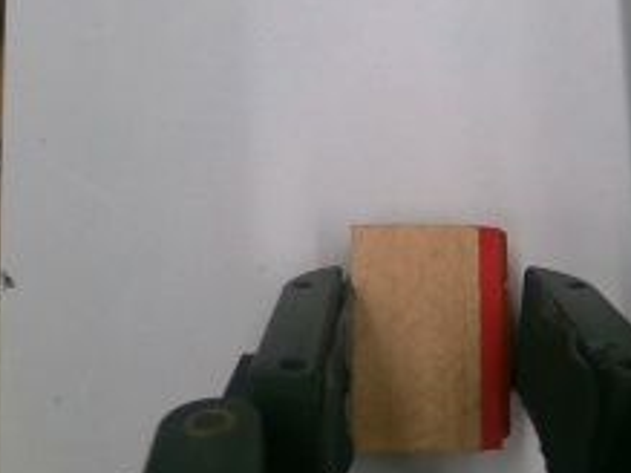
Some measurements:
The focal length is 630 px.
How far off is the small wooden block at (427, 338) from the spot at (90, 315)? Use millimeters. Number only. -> 65
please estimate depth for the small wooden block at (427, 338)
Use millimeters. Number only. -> 86
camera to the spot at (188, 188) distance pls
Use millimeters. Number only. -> 119
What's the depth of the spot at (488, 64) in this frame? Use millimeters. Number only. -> 115
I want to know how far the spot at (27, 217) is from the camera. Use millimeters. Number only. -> 122
